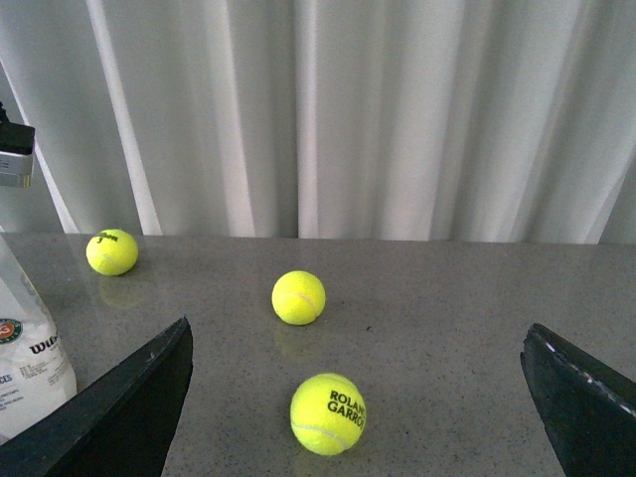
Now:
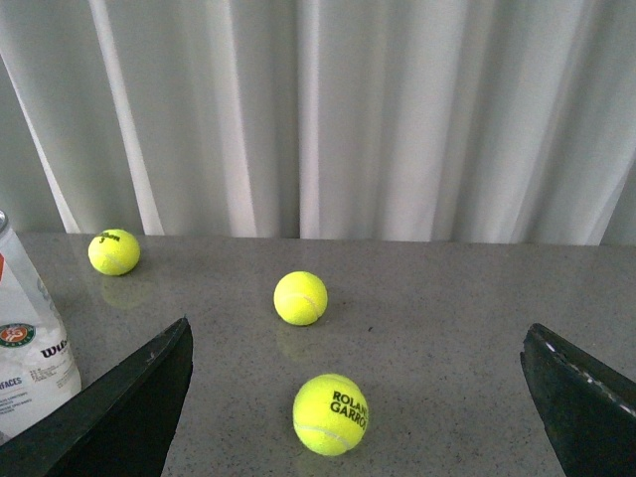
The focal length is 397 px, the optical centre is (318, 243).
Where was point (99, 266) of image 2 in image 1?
[97, 266]
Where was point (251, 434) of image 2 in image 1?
[249, 434]
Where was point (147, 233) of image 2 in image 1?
[146, 233]
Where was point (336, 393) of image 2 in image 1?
[333, 392]
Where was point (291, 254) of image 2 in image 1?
[290, 254]
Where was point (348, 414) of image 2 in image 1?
[345, 414]
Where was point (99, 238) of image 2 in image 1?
[97, 239]
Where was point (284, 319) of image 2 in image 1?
[282, 319]
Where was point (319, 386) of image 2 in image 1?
[316, 385]
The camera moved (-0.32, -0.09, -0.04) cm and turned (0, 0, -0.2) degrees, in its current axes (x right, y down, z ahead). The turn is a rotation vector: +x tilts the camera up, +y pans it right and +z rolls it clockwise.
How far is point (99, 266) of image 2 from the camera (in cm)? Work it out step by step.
In image 1: (97, 266)
Lens distortion: small
Corrected for the turn = (97, 266) rotated by (0, 0, 0.2) degrees = (97, 265)
Disparity in x = 97 − 99 = -2 px, too small to triangulate
Depth by eye ≈ 57.1 cm
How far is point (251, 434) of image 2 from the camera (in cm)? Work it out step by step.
In image 1: (249, 434)
Lens distortion: small
Corrected for the turn = (249, 434) rotated by (0, 0, 0.2) degrees = (248, 434)
Disparity in x = 248 − 251 = -3 px, too small to triangulate
Depth by eye ≈ 37.4 cm
